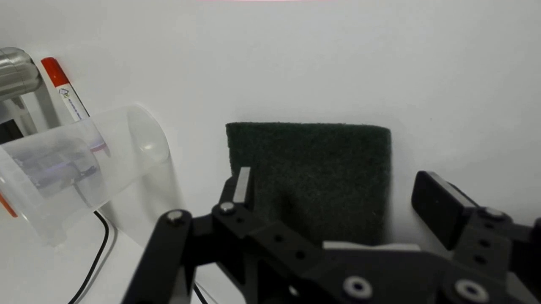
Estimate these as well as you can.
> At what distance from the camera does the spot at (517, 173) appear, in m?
roughly 0.129 m
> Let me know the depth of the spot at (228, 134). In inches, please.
roughly 9.0 in
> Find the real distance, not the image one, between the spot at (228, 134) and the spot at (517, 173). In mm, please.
roughly 174 mm
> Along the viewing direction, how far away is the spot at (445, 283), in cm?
roughly 7.0 cm
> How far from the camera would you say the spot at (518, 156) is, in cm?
roughly 12.6 cm
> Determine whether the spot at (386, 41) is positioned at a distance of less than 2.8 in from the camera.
nope
